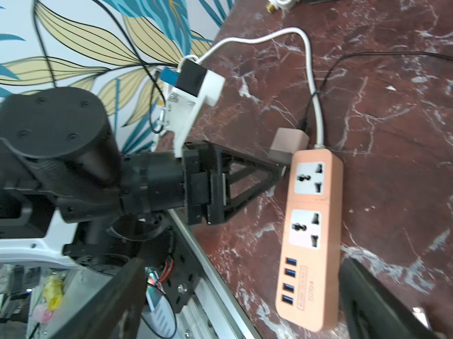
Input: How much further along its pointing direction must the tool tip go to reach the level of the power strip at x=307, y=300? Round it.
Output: Around 0.07 m.
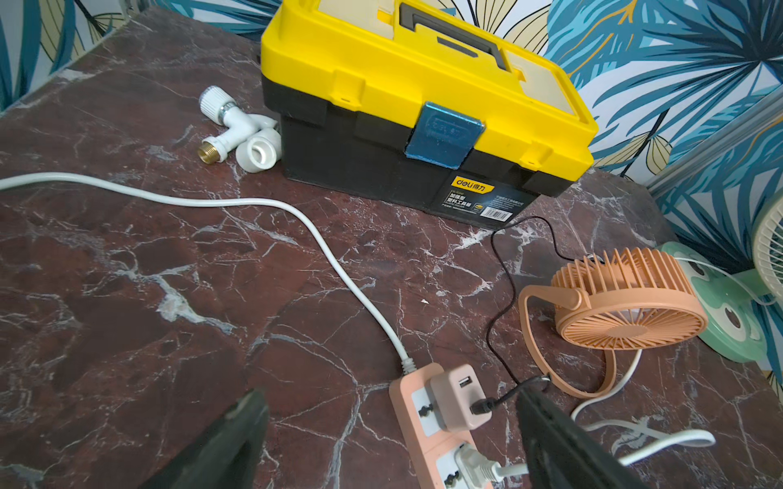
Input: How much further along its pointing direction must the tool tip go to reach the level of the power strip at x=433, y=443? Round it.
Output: Around 0.07 m.
